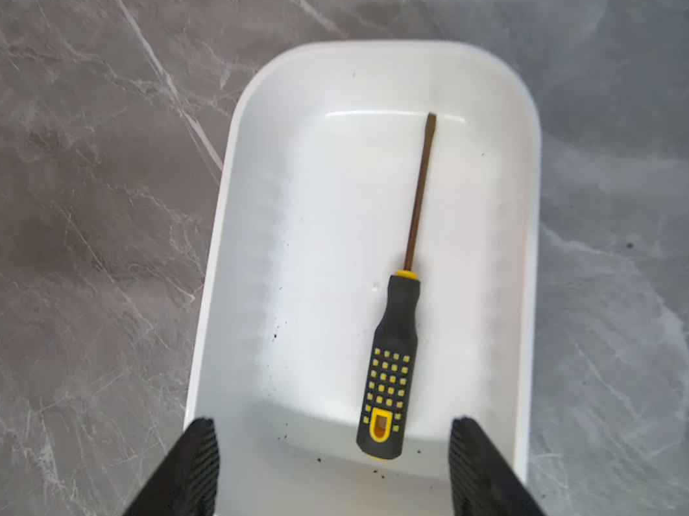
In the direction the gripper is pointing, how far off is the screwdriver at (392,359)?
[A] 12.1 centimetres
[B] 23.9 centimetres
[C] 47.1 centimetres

A

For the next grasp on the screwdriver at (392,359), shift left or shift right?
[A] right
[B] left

A

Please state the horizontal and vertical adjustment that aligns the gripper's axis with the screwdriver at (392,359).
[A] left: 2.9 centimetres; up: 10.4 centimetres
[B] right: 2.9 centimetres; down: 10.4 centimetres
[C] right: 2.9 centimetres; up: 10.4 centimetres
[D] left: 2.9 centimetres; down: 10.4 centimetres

B

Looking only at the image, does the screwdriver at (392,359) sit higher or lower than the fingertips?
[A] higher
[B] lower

A

